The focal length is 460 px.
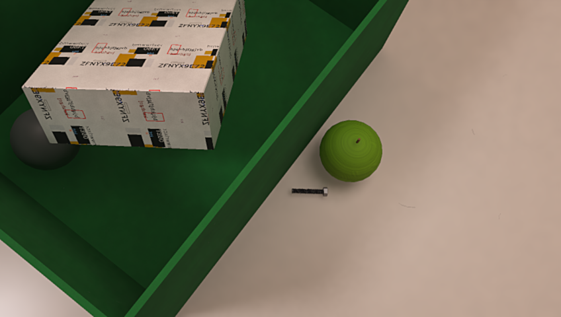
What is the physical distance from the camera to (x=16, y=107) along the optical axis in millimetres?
526

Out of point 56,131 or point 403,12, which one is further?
point 403,12

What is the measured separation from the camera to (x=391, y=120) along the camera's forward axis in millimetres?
558

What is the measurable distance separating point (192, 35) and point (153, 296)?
233 mm

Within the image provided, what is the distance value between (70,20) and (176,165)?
0.665 feet

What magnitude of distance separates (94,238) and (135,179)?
0.245ft

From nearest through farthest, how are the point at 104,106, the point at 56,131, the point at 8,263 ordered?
the point at 104,106, the point at 56,131, the point at 8,263

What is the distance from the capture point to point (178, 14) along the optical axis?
1.457 feet

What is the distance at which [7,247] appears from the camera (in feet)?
1.594

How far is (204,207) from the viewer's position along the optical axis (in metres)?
0.509

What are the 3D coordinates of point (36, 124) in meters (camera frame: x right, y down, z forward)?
(-0.239, -0.033, 0.454)

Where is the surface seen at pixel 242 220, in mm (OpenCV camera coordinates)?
(-37, 60, 448)

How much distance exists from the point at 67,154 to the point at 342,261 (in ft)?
1.017

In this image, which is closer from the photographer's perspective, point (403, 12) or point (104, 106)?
point (104, 106)

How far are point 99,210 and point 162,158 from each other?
8.6cm

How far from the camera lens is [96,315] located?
0.886 ft

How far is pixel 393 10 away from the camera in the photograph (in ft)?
1.398

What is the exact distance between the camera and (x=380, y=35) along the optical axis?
1.512 feet

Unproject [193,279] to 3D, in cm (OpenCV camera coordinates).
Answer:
(-7.6, 10.6, 40.7)

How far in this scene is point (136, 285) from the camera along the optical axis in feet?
1.503

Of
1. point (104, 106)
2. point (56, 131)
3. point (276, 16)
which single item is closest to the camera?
point (104, 106)

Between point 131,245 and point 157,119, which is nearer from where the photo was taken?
point 157,119

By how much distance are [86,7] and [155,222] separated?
0.260m
